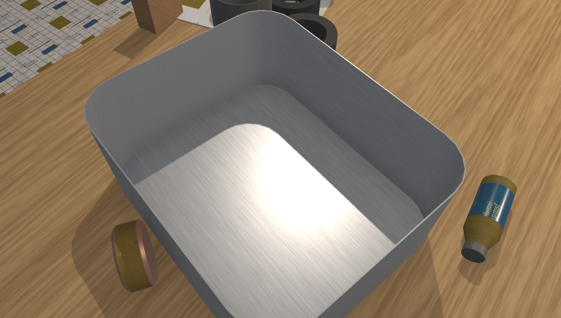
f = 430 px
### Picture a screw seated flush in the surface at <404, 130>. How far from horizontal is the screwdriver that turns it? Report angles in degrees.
0

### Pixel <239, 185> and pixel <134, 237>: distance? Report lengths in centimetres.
18.7

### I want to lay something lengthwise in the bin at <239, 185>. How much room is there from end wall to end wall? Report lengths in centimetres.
39.1

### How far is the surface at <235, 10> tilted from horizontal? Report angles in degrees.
90

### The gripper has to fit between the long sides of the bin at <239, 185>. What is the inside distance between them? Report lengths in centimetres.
32.0

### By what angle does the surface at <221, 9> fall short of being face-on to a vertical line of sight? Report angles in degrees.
90

